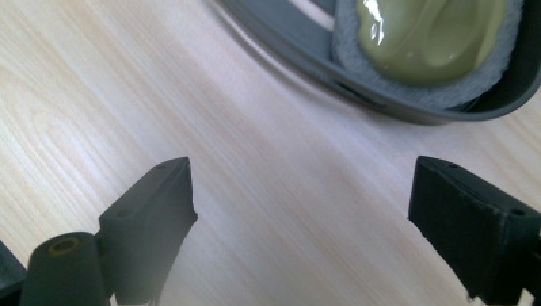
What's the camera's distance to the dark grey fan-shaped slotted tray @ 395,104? It's roughly 12.8 centimeters from the lens.
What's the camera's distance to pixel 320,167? It's roughly 16.5 centimeters from the lens.
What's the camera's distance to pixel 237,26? It's roughly 16.5 centimeters from the lens.
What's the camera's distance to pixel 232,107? It's roughly 16.8 centimeters from the lens.
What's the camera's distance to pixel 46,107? It's roughly 17.9 centimeters from the lens.
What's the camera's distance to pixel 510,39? It's roughly 13.1 centimeters from the lens.
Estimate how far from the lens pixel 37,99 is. It's 17.9 centimeters away.
